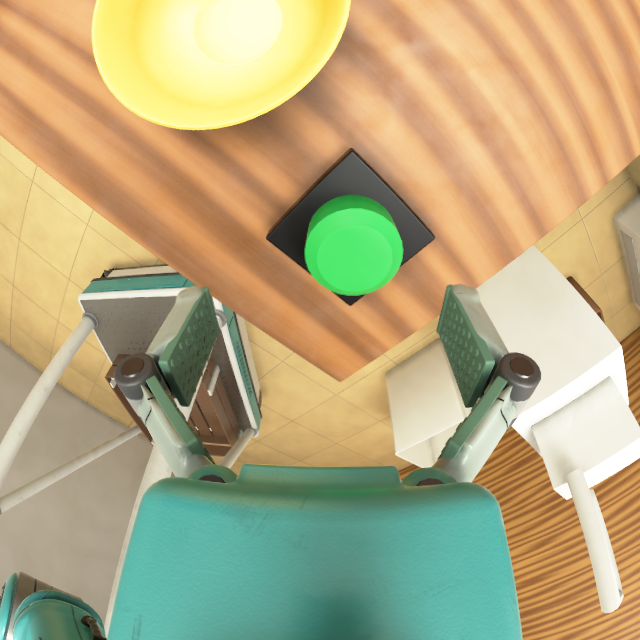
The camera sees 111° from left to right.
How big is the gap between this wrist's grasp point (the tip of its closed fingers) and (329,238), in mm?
74

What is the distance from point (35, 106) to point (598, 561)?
33.97 inches

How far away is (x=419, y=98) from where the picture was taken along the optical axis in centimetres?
17.9

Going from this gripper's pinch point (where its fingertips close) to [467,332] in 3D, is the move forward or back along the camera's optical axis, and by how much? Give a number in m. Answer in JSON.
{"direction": "back", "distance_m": 0.031}

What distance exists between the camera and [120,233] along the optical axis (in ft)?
3.492

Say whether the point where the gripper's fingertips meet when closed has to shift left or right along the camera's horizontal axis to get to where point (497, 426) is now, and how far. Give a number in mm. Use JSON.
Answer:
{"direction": "right", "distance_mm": 47}

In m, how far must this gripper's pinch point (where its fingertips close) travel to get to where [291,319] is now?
0.167

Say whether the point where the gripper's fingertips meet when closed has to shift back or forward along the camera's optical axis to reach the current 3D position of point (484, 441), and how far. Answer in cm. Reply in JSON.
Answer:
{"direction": "back", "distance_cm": 5.9}

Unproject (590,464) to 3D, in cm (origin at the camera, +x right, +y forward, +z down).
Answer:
(48.8, 41.5, 26.1)

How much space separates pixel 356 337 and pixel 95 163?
281 millimetres

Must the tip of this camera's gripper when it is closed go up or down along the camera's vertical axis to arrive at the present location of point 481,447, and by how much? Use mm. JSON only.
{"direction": "down", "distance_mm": 39}

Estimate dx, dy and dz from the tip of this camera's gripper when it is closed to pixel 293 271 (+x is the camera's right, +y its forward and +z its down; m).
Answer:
(-0.025, 0.132, -0.034)

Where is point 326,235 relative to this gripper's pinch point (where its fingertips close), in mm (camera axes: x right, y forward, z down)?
(1, 59, -46)

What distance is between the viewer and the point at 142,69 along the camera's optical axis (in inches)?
5.41

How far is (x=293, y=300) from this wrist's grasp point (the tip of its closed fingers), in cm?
15.3

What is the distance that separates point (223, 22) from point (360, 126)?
11.8 cm

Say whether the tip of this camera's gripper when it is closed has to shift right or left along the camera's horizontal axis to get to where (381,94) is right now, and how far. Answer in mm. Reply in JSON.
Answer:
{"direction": "right", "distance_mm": 37}

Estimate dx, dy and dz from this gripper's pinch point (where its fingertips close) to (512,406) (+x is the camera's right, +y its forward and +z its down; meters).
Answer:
(0.056, -0.050, 0.032)

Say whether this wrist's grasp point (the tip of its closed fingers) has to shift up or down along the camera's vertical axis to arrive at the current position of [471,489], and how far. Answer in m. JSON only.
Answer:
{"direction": "down", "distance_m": 0.036}

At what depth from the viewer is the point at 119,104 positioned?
177 mm
